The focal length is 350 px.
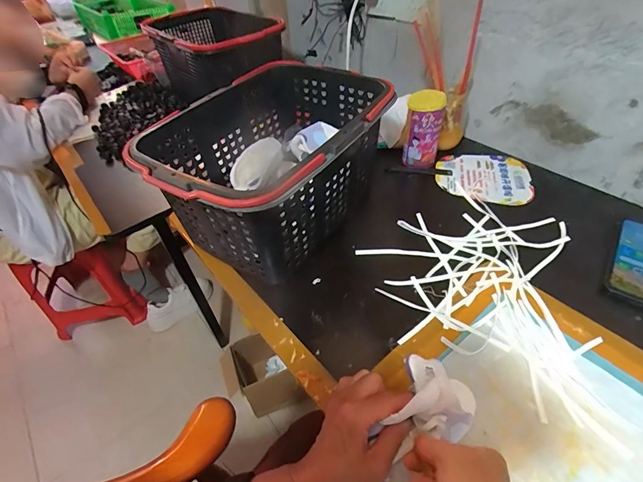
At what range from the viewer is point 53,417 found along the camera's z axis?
4.211 ft

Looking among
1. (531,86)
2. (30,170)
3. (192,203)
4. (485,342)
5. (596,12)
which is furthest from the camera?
(30,170)

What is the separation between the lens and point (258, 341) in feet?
3.705

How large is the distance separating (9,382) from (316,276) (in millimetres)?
1502

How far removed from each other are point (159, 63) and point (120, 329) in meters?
0.957

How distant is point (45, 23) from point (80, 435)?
76.86 inches

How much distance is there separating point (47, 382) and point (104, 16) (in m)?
1.510

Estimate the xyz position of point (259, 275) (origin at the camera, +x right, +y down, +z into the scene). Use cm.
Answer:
(-8.9, 4.9, 49.9)

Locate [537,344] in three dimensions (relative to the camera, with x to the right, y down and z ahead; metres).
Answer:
(0.249, 0.119, 0.401)

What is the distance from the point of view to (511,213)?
57.6 cm

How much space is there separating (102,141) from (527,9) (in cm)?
94.0

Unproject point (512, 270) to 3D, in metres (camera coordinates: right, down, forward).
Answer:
(0.263, 0.041, 0.482)

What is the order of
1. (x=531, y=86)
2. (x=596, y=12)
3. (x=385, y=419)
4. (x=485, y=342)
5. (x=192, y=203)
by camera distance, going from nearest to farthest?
(x=385, y=419), (x=485, y=342), (x=192, y=203), (x=596, y=12), (x=531, y=86)

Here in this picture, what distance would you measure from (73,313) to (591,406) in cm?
149.4

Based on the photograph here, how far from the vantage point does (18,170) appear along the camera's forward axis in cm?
87.2

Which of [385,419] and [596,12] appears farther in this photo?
[596,12]

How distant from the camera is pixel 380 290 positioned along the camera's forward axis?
48.1 cm

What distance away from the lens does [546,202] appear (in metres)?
0.592

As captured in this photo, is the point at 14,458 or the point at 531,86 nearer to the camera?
the point at 531,86

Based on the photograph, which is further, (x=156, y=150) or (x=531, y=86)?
(x=531, y=86)

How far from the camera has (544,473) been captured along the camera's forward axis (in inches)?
12.58

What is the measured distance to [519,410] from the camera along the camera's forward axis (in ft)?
1.183

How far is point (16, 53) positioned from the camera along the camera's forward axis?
132.1cm
